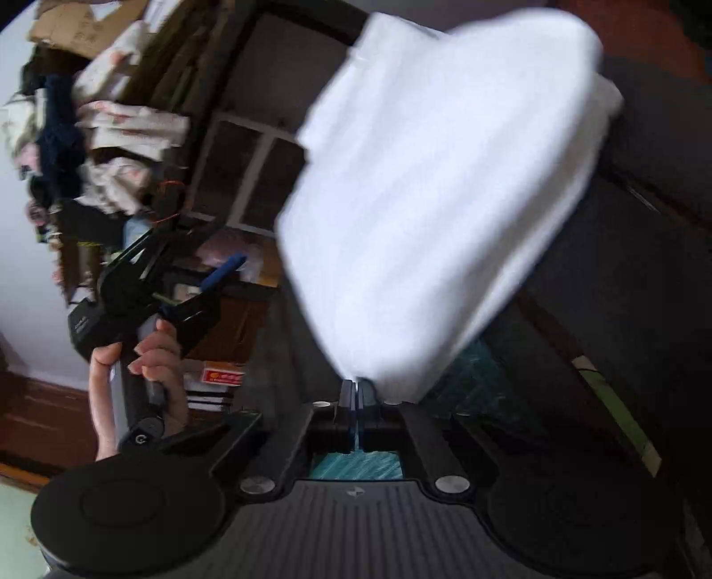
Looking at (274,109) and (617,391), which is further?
(274,109)

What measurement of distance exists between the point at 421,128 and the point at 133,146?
754 millimetres

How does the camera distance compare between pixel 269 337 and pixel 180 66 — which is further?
pixel 180 66

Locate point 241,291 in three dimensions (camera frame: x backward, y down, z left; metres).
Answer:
(-1.057, -0.066, 0.381)

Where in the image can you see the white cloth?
[436, 192]

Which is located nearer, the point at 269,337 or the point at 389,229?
the point at 389,229

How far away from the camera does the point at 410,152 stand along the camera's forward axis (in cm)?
13.3

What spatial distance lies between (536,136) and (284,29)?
4.216ft

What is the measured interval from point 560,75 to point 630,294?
7.4cm

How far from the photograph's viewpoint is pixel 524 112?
8.6 cm

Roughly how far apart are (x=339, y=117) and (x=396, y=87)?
0.080 m

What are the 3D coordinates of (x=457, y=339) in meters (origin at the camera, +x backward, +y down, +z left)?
(-0.123, 0.011, -0.038)

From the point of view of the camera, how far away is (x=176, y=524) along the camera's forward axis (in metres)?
0.042

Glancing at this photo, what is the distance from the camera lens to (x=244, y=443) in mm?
75

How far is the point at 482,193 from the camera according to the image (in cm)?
10.0

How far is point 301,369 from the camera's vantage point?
0.268m

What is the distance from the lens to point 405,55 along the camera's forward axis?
0.136 metres

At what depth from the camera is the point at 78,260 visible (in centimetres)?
127.0
